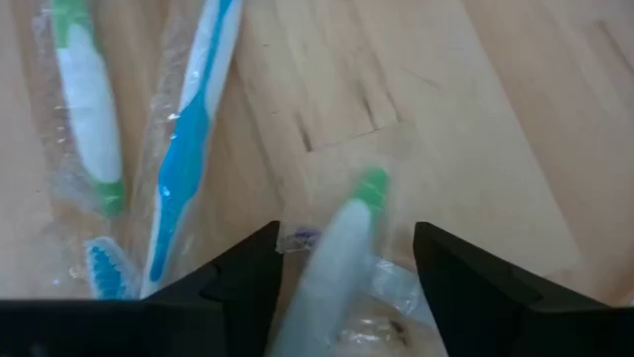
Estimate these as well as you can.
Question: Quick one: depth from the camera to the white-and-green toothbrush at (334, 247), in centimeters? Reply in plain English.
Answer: 10.8 cm from the camera.

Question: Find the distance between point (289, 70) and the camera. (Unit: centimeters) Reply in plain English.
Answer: The depth is 12.7 cm.

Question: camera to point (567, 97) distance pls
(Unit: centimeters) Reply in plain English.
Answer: Around 12.7 cm.

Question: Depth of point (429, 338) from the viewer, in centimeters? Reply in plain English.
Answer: It's 10.9 cm away.

